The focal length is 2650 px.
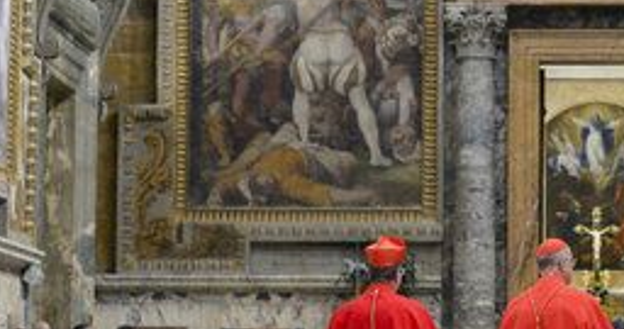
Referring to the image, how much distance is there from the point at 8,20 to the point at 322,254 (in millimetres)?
6114

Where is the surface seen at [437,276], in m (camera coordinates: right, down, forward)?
(1.29, 1.15, 27.21)

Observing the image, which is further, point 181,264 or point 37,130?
point 181,264

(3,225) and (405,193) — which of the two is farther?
(405,193)

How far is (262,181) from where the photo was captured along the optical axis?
89.8ft

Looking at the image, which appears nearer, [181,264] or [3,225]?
[3,225]

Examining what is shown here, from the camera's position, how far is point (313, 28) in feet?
90.1

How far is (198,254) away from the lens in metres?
27.3

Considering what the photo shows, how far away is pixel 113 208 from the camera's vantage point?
27.4m

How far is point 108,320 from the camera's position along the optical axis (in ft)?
88.5

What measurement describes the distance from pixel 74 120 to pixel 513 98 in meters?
4.51

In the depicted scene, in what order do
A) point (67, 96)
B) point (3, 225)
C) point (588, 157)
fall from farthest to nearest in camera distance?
point (588, 157)
point (67, 96)
point (3, 225)

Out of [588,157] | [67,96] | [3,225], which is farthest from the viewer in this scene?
[588,157]

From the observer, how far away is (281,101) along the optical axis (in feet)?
90.0

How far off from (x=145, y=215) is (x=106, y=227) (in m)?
0.43

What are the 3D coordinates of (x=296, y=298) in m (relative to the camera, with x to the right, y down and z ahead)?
(-0.16, 1.37, 27.03)

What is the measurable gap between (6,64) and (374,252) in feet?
29.5

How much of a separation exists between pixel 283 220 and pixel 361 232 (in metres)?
0.81

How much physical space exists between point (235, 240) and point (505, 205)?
2.80 metres

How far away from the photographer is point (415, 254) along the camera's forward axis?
27305 millimetres

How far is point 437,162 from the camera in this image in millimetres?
27333

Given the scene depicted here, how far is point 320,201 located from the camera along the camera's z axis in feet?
89.6

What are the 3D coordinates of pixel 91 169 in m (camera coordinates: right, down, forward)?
(-2.20, 0.05, 26.61)
